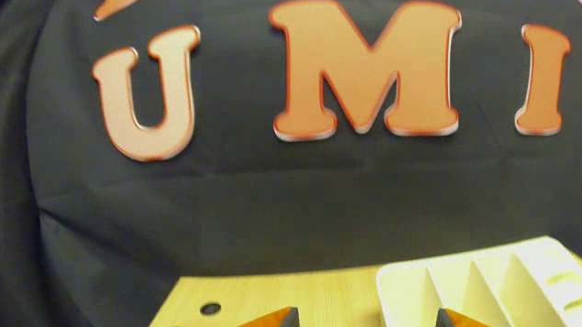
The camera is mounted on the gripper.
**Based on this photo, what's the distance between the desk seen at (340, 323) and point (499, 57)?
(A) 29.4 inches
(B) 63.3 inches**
(A) 29.4 inches

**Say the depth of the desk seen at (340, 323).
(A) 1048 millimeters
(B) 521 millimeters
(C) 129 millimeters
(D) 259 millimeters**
(B) 521 millimeters

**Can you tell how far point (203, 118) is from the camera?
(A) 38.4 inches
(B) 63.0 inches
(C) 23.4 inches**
(C) 23.4 inches

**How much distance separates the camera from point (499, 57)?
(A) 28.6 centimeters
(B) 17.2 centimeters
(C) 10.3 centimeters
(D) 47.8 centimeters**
(D) 47.8 centimeters

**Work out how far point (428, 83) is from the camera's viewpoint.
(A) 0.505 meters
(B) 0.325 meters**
(A) 0.505 meters

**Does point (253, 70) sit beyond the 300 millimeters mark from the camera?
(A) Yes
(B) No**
(A) Yes

